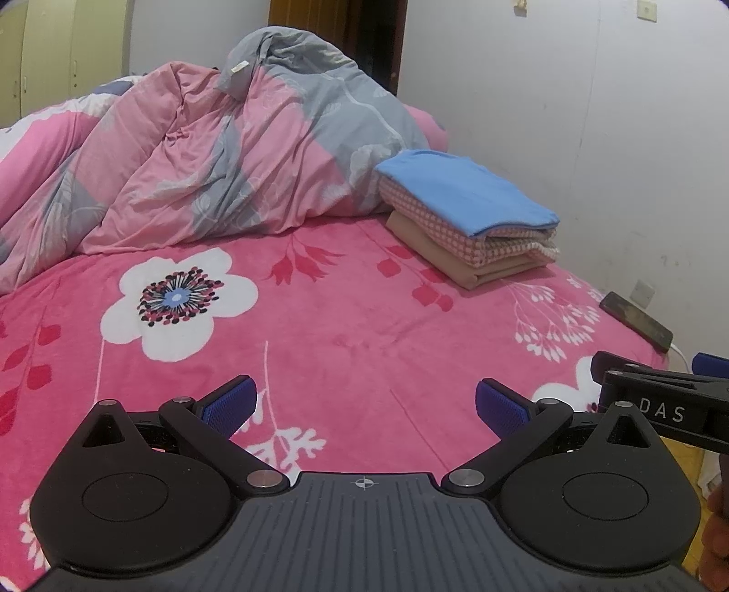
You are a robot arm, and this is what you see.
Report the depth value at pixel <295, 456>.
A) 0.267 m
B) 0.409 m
A)
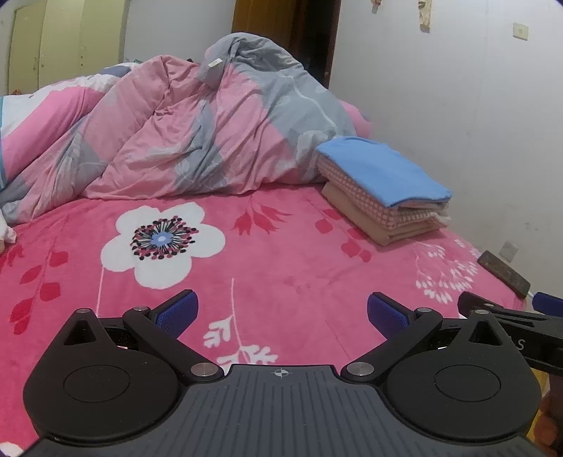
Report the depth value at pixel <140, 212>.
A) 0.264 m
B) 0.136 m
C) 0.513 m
C)
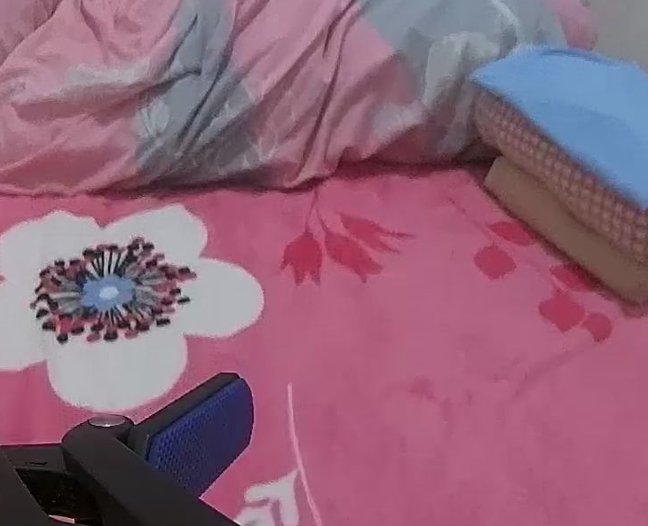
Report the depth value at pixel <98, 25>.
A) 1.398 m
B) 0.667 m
B)
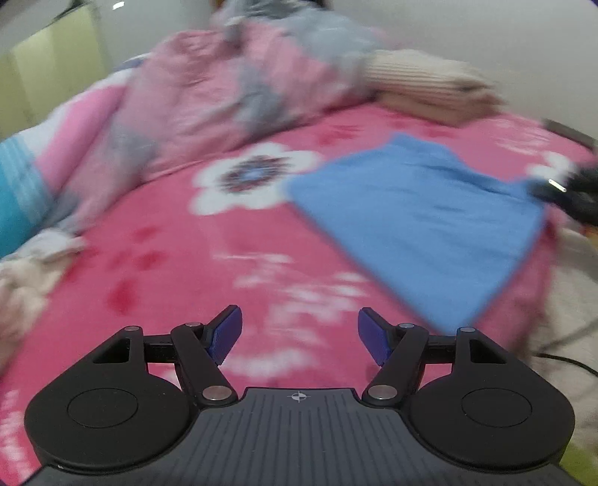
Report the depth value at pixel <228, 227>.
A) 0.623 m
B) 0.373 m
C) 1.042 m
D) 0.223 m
B)
